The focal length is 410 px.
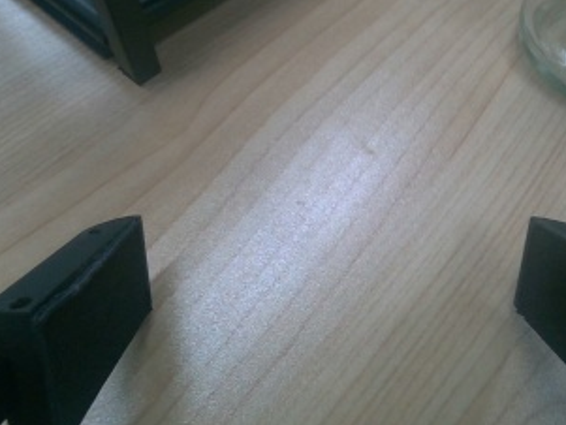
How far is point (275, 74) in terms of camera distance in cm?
13.7

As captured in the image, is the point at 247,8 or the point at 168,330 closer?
the point at 168,330

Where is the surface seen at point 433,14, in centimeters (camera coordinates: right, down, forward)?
(5.7, -7.6, 15.1)

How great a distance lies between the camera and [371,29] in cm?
14.8

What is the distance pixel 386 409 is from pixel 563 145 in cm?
9.6

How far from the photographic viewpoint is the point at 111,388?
0.291ft

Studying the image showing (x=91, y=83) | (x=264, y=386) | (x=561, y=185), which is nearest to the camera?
(x=264, y=386)

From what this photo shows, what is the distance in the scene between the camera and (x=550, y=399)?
8.8cm

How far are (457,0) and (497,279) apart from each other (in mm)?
114

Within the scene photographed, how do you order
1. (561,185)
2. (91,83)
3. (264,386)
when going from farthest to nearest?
(91,83)
(561,185)
(264,386)

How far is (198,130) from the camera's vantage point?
12.6 cm

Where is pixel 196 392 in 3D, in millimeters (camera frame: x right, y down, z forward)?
(-19, 40, 92)

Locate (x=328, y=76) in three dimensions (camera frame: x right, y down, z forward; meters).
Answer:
(0.015, -0.046, 0.136)

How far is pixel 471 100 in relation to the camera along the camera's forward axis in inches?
5.13

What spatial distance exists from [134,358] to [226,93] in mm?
84

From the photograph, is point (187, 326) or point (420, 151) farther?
point (420, 151)

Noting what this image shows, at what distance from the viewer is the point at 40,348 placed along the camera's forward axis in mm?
57

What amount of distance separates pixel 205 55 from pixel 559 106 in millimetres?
120

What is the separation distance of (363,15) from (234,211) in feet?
0.31

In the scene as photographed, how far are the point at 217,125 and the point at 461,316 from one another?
8.8 centimetres

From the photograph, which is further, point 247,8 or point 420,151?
point 247,8

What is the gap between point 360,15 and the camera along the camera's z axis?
151 millimetres

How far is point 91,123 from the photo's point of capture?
12.9 cm
